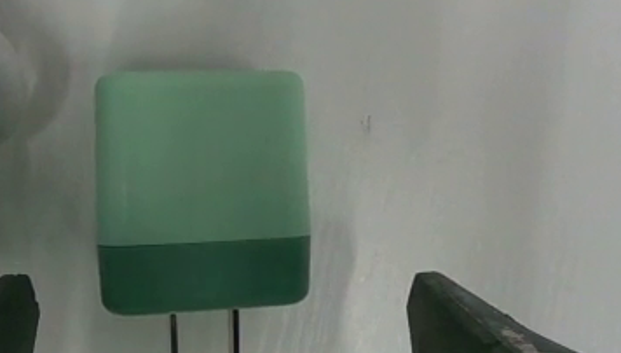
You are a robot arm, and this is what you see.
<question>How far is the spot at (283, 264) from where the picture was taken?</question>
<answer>About 14.3 centimetres</answer>
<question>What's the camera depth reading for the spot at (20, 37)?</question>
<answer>About 15.2 centimetres</answer>
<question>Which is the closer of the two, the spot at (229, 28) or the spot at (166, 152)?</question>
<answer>The spot at (166, 152)</answer>
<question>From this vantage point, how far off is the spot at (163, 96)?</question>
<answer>About 13.7 centimetres</answer>
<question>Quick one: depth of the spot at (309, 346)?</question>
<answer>About 17.4 centimetres</answer>
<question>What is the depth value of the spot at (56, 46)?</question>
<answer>About 15.4 centimetres</answer>
